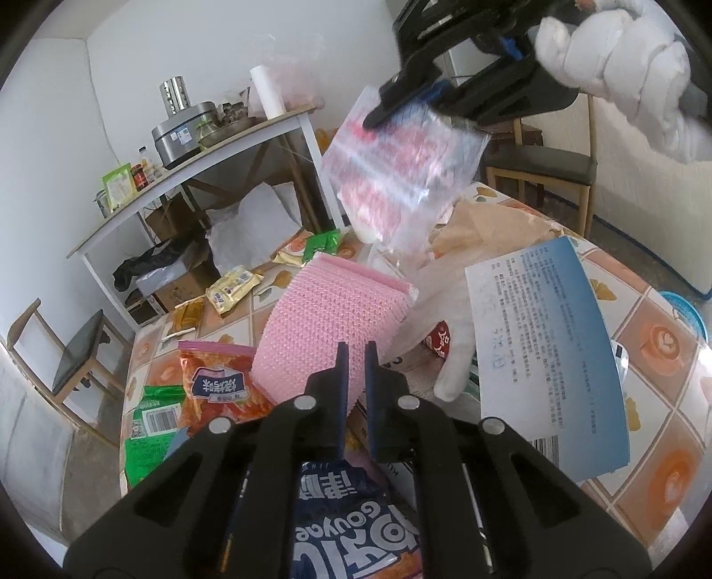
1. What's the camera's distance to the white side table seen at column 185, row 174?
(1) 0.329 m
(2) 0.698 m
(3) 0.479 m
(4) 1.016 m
(2) 0.698 m
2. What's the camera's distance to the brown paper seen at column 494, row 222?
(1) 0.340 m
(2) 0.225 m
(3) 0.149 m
(3) 0.149 m
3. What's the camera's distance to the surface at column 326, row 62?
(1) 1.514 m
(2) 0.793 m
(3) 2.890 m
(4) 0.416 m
(1) 1.514 m
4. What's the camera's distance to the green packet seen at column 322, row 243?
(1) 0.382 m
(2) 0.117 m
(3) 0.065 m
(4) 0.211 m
(1) 0.382 m
